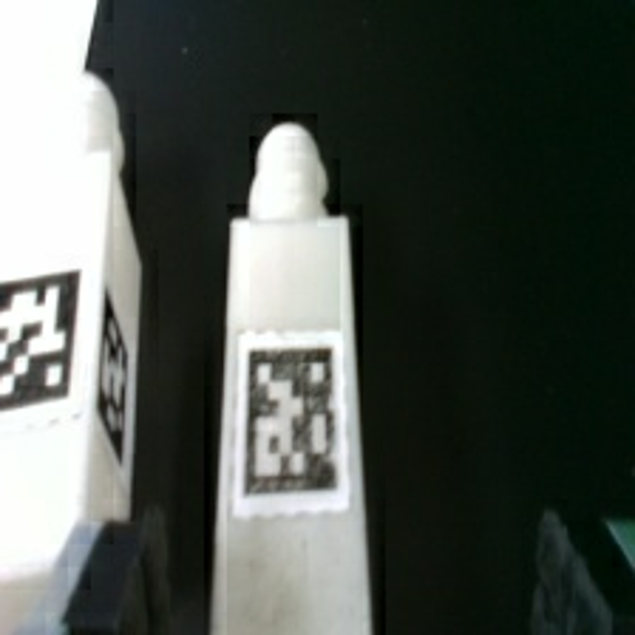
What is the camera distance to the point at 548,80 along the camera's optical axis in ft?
0.60

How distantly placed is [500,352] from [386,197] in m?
0.05

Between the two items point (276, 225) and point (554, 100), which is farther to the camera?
point (554, 100)

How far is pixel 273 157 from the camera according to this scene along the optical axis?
12.5cm

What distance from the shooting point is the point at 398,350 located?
0.449ft

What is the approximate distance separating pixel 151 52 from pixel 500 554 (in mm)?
155

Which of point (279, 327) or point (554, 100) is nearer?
point (279, 327)

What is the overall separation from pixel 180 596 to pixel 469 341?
92 mm

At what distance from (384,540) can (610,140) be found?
0.427ft

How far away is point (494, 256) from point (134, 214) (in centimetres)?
12.0

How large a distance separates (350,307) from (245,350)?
0.082 feet

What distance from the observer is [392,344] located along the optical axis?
138 millimetres

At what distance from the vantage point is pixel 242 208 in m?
0.15

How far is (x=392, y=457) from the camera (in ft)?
0.41

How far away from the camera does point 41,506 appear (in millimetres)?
86

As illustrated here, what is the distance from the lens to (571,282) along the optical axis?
149 mm

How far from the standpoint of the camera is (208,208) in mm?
150

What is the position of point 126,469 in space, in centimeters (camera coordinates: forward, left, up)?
(11.4, 5.0, -2.2)

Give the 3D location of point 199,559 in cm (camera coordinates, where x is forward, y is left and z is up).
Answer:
(11.4, 3.1, -3.5)

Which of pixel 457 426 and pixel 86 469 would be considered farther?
pixel 457 426

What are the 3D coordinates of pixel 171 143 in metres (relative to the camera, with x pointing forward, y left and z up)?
(0.159, 0.053, 0.034)

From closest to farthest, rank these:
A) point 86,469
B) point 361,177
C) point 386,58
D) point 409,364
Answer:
point 86,469
point 409,364
point 361,177
point 386,58

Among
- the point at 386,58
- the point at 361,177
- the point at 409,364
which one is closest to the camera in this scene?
the point at 409,364
